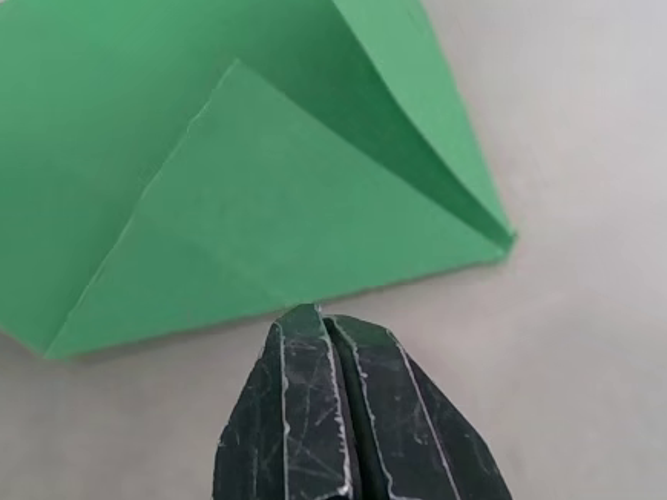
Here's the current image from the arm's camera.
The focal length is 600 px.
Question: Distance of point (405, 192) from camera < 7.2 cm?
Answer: no

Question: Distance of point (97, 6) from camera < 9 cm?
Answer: no

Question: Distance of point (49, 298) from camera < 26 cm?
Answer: yes

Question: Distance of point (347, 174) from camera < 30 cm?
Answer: yes

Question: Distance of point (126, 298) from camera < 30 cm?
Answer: yes

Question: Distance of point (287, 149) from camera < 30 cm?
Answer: yes

